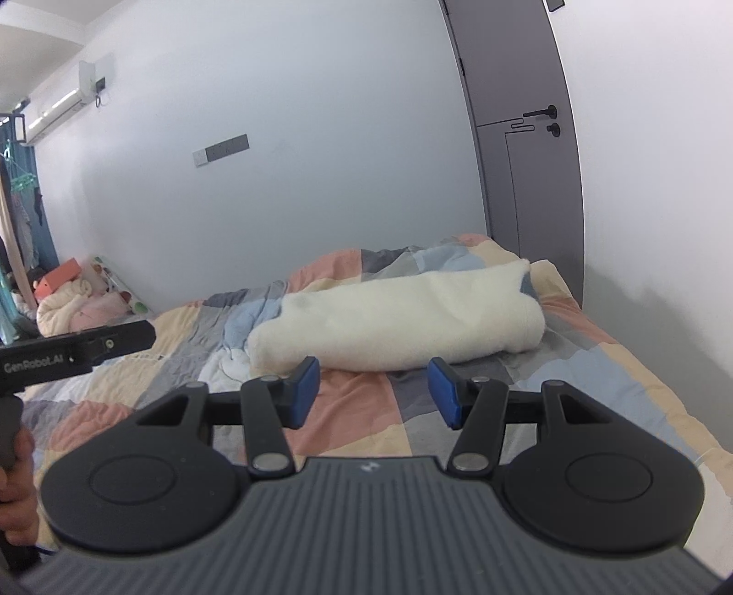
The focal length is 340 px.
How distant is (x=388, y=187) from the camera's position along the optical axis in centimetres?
183.8

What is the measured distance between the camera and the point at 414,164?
180.4 centimetres

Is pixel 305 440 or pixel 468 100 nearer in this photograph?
pixel 305 440

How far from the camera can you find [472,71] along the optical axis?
1.501 meters

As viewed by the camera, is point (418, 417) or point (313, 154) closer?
point (418, 417)

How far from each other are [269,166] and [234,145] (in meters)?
0.242

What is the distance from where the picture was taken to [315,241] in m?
1.908

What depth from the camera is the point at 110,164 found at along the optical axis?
161.1 centimetres

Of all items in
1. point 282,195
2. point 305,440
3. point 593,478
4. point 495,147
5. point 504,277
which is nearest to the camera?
point 593,478

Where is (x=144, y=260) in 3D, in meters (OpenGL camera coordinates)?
(-1.459, 0.133, -1.840)

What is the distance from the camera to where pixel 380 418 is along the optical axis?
0.413m

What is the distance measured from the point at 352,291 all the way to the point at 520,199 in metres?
1.182

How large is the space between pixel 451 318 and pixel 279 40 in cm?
184.7

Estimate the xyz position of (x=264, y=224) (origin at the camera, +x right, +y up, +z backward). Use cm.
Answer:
(-61.3, 32.0, -185.1)

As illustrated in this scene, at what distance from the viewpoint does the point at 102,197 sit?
1668mm

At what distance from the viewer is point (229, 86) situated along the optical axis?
61.85 inches

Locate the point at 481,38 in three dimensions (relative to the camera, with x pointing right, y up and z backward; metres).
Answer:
(0.514, 1.151, -1.260)

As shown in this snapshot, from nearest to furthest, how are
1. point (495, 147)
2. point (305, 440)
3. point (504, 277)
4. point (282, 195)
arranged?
point (305, 440) < point (504, 277) < point (495, 147) < point (282, 195)

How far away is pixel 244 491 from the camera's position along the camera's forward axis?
0.048 meters

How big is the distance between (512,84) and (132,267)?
2376 millimetres

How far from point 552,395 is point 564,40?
1.156 meters

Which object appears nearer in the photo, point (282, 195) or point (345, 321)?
point (345, 321)

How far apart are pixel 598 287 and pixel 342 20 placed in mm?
1823
